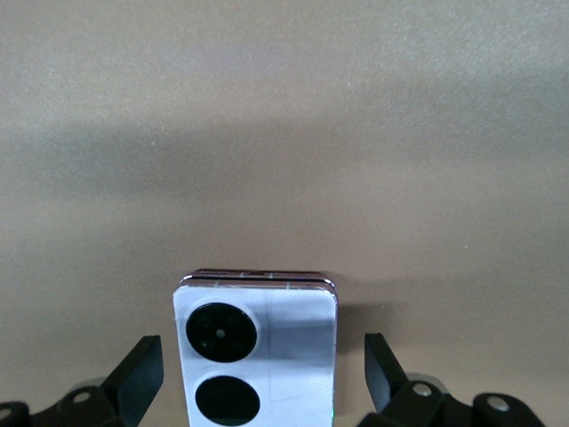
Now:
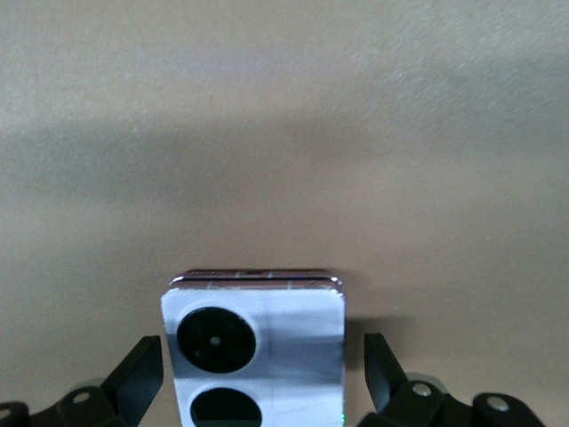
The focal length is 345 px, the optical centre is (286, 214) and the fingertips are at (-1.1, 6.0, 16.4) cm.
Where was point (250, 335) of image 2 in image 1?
[251, 329]
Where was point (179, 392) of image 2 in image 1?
[185, 379]
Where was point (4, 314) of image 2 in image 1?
[29, 305]
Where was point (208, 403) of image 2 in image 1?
[211, 389]
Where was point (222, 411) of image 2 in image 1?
[224, 397]
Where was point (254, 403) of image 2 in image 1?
[253, 390]
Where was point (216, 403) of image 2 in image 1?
[219, 390]
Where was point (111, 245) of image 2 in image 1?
[128, 245]
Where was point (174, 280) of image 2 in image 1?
[184, 278]
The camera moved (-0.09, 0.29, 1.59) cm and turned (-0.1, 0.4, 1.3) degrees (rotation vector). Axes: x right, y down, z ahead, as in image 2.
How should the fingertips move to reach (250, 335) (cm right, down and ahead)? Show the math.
Match in image 1: (251, 329)
Lens distortion: small
Corrected for the turn = (251, 329) rotated by (0.1, -0.4, -1.3) degrees = (251, 329)
Parallax in y = 329 - 335 = -6 px, too small to triangulate
Depth: about 13.5 cm
Right of the camera = (x - centre x) * depth / focal length = (250 - 286) * 13.5 / 345 = -1.4 cm
Down from the camera = (y - centre y) * depth / focal length = (335 - 214) * 13.5 / 345 = 4.7 cm
From the fingertips = (right, down, depth) - fingertips = (-1.4, 4.7, 13.5) - (-1.1, 6.0, 16.4) = (-0.3, -1.3, -2.9) cm
Between the fingers? maybe
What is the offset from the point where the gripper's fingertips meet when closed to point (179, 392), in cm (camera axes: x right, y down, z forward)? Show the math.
Match in image 1: (185, 379)
Lens distortion: small
Corrected for the turn = (185, 379) rotated by (0.1, -0.4, -1.3) degrees = (186, 381)
Parallax in y = 381 - 392 = -11 px
Pixels from centre = 381 - 214 = 167 px
Depth = (focal length * move down - pixels from centre * move ahead) / parallax = (345 * 0.29 - 167 * 1.59) / (-11) = (100.05 - 265.53) / (-11) = -165.48 / (-11) = 15.0 cm
Right of the camera: about -4.8 cm
Down from the camera: about 7.8 cm
From the fingertips = (right, down, depth) - fingertips = (-4.8, 7.8, 15.0) - (-1.1, 6.0, 16.4) = (-3.7, 1.8, -1.4) cm
Between the fingers? maybe
